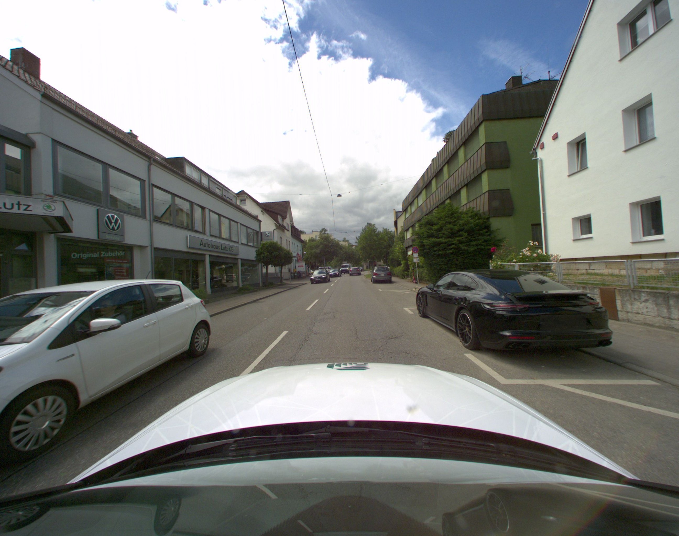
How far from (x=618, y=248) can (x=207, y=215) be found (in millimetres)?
21453

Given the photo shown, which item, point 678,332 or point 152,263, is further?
point 152,263

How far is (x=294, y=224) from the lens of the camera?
4692 cm

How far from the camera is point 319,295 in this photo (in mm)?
13972

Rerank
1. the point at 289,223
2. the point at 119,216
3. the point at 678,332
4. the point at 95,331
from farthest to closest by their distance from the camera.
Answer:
1. the point at 289,223
2. the point at 119,216
3. the point at 678,332
4. the point at 95,331

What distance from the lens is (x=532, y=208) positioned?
49.0 ft

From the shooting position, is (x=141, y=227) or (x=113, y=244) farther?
(x=141, y=227)

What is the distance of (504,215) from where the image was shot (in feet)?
49.2

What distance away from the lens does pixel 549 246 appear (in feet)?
35.4

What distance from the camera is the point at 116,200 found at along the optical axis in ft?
40.2

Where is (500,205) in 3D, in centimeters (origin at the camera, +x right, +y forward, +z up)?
(908, 1480, 353)

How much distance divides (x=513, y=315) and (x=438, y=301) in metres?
2.19

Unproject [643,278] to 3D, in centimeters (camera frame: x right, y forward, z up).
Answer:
(711, 604, -28)

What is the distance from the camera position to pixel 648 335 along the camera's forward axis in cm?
461

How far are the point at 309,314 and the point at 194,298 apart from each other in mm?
3776

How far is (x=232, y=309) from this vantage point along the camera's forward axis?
1041 centimetres

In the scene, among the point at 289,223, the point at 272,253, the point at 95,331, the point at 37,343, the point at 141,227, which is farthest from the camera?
the point at 289,223

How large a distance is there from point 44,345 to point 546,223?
14.5 meters

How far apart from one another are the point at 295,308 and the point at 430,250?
9.69 metres

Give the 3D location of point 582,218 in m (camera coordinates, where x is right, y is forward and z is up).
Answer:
(9.03, 9.63, 1.80)

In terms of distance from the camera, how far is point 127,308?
371 centimetres

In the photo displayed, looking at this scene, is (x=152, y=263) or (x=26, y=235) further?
(x=152, y=263)

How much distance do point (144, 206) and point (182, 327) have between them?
38.6ft
